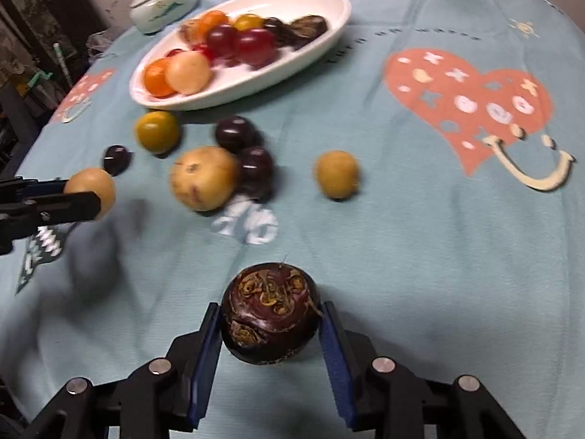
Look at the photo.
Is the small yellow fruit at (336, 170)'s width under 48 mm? yes
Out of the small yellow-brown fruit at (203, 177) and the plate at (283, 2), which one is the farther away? the plate
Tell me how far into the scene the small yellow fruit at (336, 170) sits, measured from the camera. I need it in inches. 6.3 in
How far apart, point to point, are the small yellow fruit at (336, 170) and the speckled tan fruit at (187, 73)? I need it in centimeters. 18.1 cm
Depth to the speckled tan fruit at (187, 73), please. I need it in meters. 0.237 m
